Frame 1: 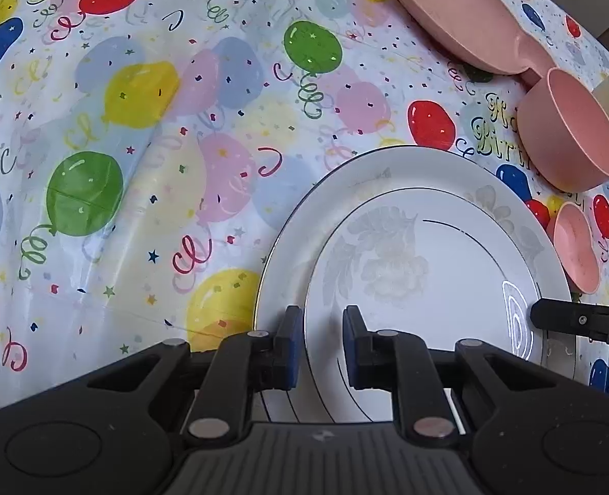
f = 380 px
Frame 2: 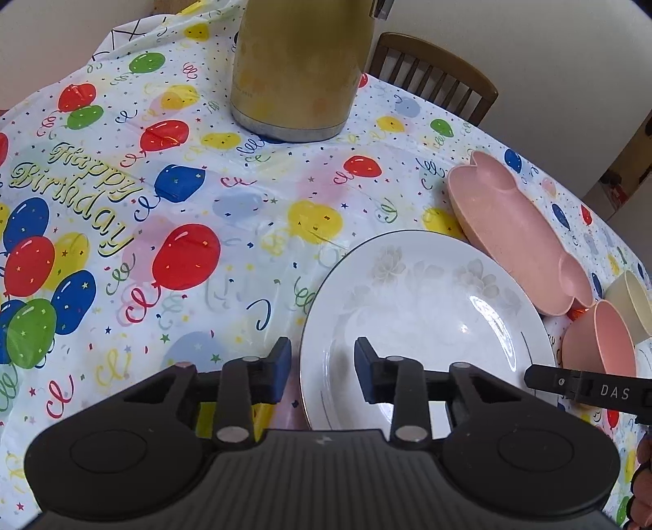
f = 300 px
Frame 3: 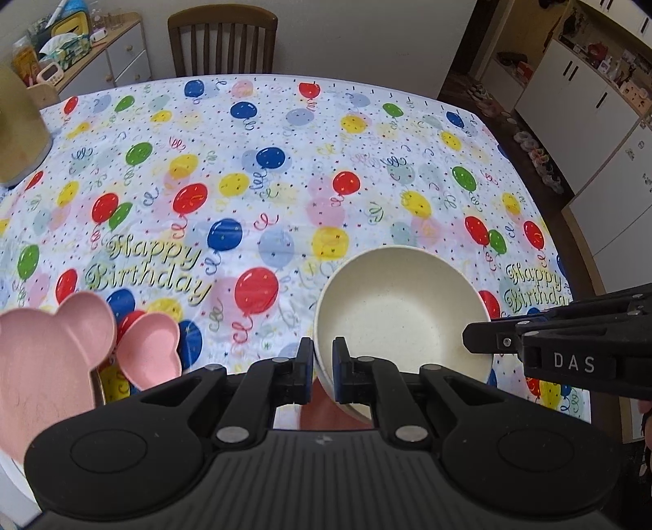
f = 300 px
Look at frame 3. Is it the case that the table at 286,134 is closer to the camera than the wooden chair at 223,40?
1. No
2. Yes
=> 2
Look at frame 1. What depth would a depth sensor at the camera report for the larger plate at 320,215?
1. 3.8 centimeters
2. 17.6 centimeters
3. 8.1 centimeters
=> 2
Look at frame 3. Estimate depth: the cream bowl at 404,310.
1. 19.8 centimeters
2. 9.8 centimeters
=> 1
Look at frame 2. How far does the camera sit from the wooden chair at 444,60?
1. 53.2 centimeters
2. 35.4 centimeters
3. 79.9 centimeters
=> 3
